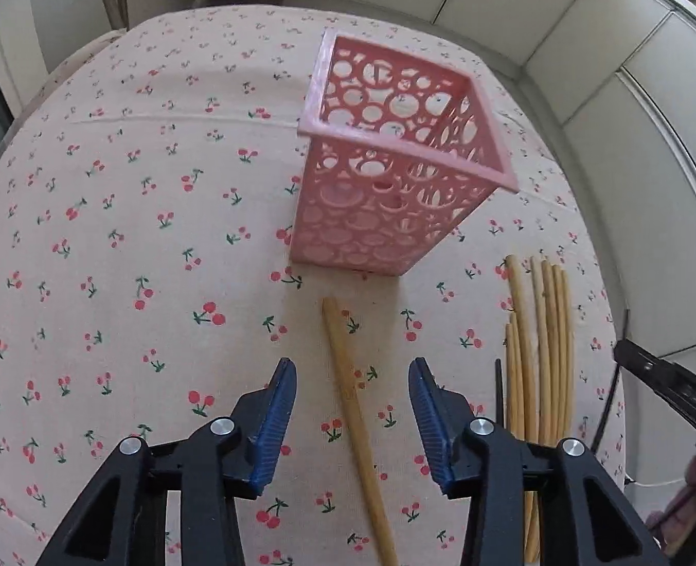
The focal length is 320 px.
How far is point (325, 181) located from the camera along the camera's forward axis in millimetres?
106

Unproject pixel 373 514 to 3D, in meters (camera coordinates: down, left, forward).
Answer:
(0.120, -0.013, 0.132)

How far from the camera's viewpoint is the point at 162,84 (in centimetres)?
19.8

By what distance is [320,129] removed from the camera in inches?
3.21

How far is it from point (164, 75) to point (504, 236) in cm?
32.2

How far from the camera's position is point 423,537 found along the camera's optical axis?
0.433ft

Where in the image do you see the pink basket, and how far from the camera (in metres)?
[391,170], 0.098 metres

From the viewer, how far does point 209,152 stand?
18.6 cm

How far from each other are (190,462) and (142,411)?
0.092 meters

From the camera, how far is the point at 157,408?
0.415 feet

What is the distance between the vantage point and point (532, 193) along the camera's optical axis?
10.24 inches

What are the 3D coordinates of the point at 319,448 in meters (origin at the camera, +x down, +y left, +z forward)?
(0.081, 0.014, 0.141)

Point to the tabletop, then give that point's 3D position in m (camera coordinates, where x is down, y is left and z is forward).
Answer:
[97,262], at (-0.013, 0.145, 0.141)

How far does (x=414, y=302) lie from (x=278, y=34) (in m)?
0.301

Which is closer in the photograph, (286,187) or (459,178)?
(459,178)

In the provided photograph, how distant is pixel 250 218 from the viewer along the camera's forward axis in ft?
0.578

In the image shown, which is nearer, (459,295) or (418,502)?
(418,502)

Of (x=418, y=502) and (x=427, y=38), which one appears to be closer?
(x=418, y=502)

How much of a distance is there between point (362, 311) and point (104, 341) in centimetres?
14.4
